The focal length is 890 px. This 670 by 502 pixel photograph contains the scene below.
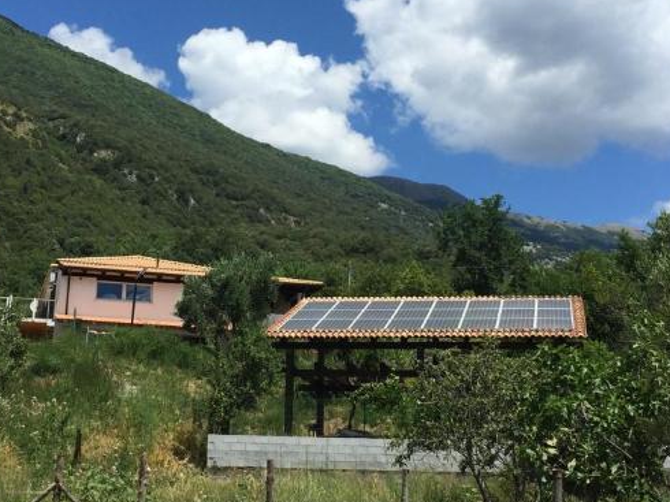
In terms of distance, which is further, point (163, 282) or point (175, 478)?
point (163, 282)

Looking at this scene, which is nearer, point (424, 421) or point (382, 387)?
point (424, 421)

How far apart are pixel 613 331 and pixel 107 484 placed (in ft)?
108

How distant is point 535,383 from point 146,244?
64820 mm

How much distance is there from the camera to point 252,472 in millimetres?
23060

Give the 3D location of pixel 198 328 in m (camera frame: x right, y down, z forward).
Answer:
(-6.35, 3.59, 41.41)

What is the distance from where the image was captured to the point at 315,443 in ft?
75.4

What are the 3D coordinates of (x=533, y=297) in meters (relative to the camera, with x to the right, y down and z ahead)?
(6.27, 1.43, 28.71)

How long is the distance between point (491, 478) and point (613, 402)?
3.36 meters

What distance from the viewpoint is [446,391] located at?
55.6 ft

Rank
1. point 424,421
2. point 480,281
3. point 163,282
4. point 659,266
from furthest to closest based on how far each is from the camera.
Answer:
point 480,281 → point 163,282 → point 424,421 → point 659,266

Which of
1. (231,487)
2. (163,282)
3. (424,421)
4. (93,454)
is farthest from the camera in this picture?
(163,282)

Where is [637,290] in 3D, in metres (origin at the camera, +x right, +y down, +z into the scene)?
(12.27, 1.55, 37.06)

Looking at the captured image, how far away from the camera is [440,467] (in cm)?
2122

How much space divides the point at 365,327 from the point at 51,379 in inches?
491

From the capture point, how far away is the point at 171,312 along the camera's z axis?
53440 mm

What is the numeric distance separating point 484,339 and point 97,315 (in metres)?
38.2

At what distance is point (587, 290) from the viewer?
169 feet

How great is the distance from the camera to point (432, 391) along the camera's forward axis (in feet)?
56.2

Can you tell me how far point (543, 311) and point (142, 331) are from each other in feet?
63.3

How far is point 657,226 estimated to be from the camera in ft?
128

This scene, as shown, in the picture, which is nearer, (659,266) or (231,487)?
(659,266)

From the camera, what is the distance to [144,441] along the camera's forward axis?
2675 cm
